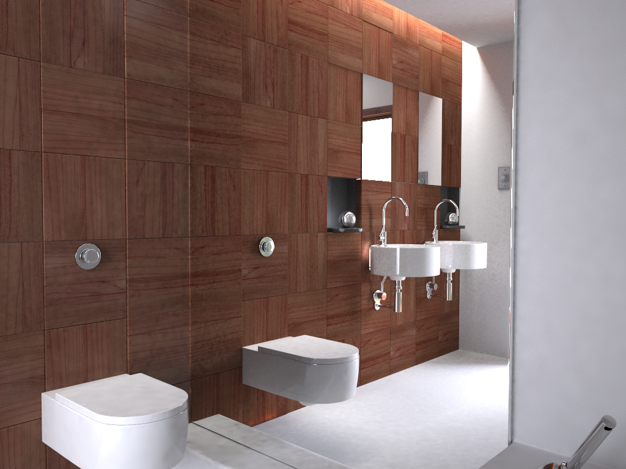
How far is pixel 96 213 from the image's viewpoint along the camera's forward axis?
207 cm

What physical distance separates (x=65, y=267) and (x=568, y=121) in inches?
67.6

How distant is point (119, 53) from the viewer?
2.12 meters

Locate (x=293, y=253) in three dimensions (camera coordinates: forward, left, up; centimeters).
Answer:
(195, 7, -7)

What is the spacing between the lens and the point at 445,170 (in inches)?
60.2

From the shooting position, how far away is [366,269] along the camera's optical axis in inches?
68.0

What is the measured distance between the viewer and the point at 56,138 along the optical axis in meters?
1.96

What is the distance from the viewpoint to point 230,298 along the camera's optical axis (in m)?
2.20

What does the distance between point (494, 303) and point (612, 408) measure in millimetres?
356

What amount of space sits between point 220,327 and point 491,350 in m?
1.17

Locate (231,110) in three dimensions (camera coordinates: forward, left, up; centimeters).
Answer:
(216, 32, 49)

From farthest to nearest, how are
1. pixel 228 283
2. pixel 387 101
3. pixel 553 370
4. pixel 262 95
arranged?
pixel 228 283 > pixel 262 95 > pixel 387 101 > pixel 553 370

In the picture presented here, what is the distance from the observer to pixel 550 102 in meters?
1.35

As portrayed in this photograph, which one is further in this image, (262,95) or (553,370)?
(262,95)

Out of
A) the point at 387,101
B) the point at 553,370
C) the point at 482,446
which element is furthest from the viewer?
the point at 387,101

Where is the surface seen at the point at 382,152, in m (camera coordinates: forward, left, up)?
(1.67, -0.21, 0.25)

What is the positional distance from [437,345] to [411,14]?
38.3 inches

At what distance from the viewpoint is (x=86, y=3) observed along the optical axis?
79.6 inches

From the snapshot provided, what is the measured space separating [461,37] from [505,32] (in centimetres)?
12

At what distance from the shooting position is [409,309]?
1621 mm

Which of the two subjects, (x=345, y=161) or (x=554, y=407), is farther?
(x=345, y=161)

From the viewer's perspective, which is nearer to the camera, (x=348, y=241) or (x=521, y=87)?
(x=521, y=87)

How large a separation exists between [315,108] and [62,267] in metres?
1.09
